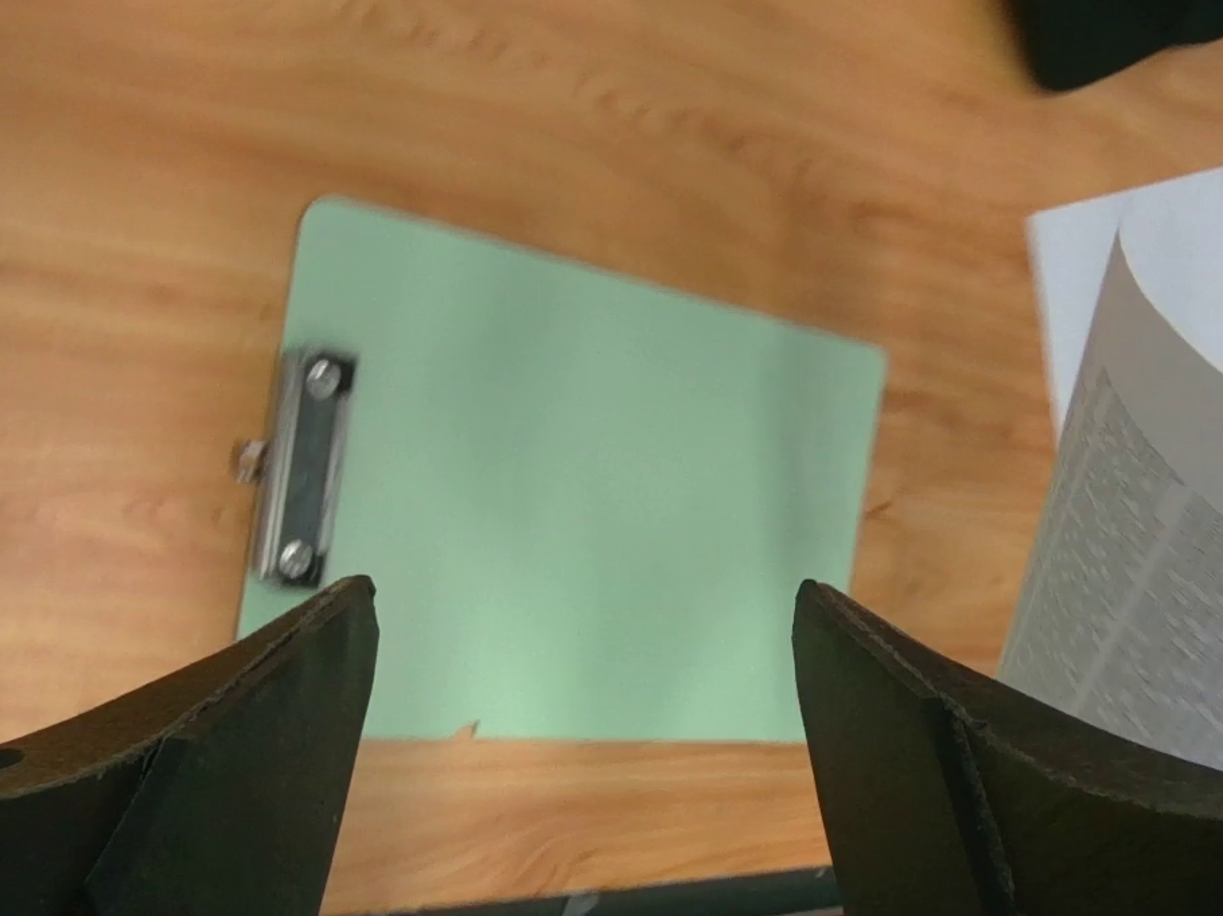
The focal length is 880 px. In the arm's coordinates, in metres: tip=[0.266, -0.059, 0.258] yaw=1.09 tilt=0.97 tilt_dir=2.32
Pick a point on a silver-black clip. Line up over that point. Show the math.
Silver-black clip: pixel (291, 462)
Where the gripper would land: (332, 540)
Offset right in the picture ≈ -0.018 m
Offset up in the picture ≈ 0.033 m
Picture right, in the arm's axes = (cos(yaw), sin(yaw)) = (cos(1.09), sin(1.09)) = (0.462, 0.887)
Picture up, in the arm's axes = (-sin(yaw), cos(yaw)) = (-0.887, 0.462)
Move = offset right × picture right + offset up × picture up = -0.018 × (0.462, 0.887) + 0.033 × (-0.887, 0.462) = (-0.038, -0.001) m
New position = tip + move = (0.266, -0.059) + (-0.038, -0.001) = (0.228, -0.060) m
Distance to move = √((-0.038)² + (-0.001)²) = 0.038 m
Lined up before the move (within 0.02 m)? 0.038 ≥ 0.02, so no
